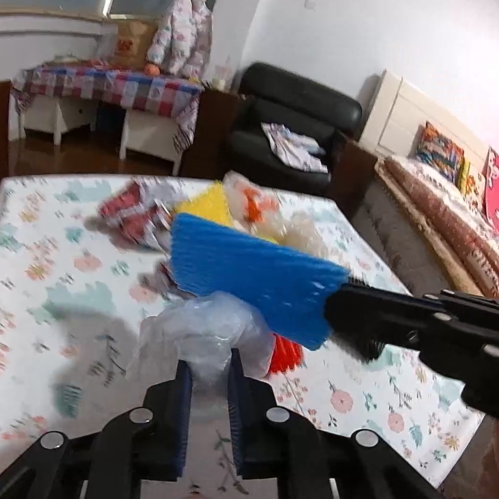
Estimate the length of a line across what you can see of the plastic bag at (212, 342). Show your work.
Physical size ≈ 6.1 cm
Edge pixels: (140, 331), (272, 352)
Size in pixels = √((272 - 140)² + (352 - 331)²) = 134 px
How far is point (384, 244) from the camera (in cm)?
96.8
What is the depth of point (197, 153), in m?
1.392
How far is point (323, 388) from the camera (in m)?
0.208
